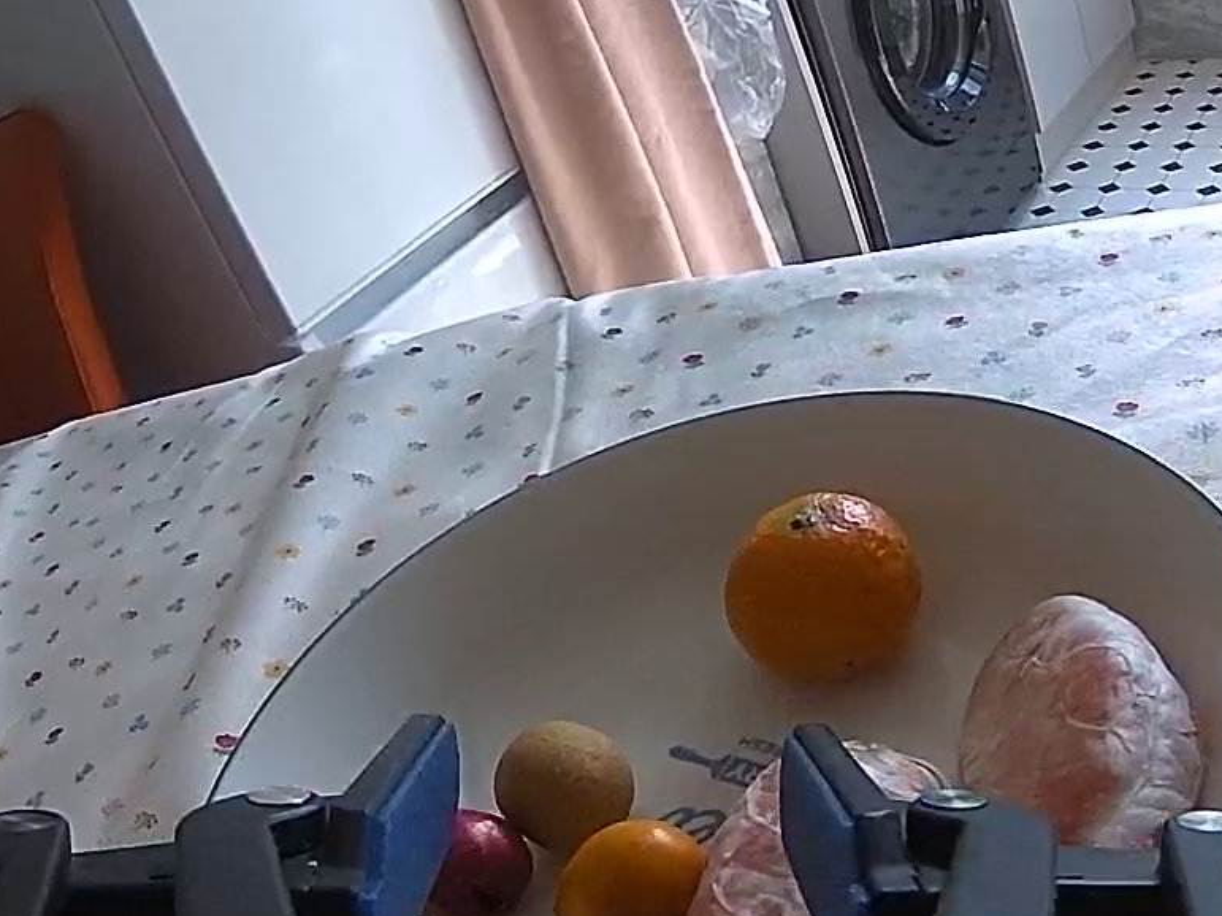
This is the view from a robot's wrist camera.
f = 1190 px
depth at the white bowl at (x=574, y=599):
26.9cm
the orange at (x=820, y=577) physical width:
4.0cm
the orange at (x=820, y=577) range from camera:
22.7cm
